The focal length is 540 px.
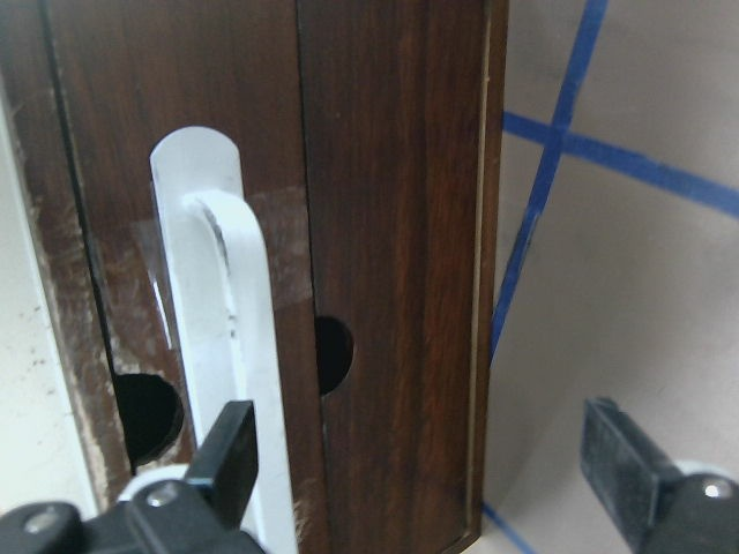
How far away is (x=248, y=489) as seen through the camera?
13.3cm

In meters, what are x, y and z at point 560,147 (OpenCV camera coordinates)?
(0.083, -0.058, 0.246)

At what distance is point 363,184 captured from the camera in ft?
0.74

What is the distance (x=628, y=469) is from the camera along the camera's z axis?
0.379 feet

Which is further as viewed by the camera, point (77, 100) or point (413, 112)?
point (413, 112)

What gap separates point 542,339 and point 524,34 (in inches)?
5.87

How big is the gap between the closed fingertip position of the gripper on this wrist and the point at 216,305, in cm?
8.0

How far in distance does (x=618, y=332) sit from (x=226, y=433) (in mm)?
187

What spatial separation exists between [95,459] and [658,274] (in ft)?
0.74

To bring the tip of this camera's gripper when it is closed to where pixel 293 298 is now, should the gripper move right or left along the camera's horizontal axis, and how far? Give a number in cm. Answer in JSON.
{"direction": "left", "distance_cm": 4.6}

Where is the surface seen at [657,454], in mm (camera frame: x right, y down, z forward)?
(58, 37, 111)

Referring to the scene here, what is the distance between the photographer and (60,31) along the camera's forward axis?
0.497 ft

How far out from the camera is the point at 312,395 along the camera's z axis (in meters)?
0.24

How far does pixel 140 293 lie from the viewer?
18.2cm

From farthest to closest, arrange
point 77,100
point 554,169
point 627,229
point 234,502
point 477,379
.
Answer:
point 477,379 > point 554,169 > point 627,229 > point 77,100 > point 234,502

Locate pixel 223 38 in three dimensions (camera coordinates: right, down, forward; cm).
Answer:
(-5.1, -7.8, 17.9)

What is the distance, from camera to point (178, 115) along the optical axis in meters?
0.18

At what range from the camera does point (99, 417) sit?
0.18m

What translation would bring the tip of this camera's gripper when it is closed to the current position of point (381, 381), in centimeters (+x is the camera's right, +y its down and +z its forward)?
(-1.0, 1.3, 10.1)

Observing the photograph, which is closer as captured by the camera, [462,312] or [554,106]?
[554,106]

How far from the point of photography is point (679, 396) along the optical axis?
0.745ft

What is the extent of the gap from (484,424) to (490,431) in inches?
0.48

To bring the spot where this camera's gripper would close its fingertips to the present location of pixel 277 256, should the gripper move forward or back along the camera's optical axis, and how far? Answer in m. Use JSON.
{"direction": "forward", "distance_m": 0.051}

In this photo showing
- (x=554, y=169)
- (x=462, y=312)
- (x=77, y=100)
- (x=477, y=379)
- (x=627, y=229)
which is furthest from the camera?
(x=477, y=379)

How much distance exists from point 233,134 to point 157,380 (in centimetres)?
9.3

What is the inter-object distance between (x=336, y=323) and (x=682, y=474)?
0.508 ft
